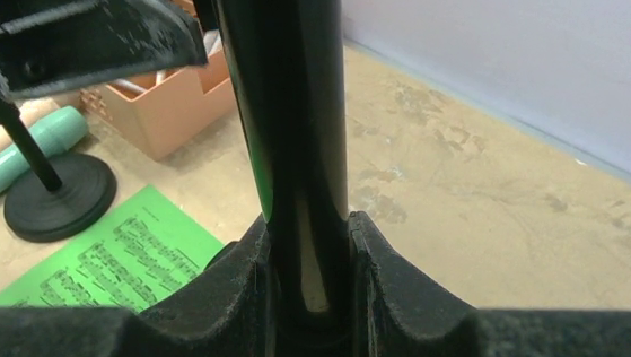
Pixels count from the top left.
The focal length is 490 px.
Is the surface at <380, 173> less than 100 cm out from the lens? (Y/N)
Y

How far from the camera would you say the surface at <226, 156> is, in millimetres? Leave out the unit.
551

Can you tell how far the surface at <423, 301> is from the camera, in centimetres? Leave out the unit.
8.1

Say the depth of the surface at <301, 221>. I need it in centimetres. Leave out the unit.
10.2

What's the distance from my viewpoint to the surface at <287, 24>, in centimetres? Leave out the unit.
7.5

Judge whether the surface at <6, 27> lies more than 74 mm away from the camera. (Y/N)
Y

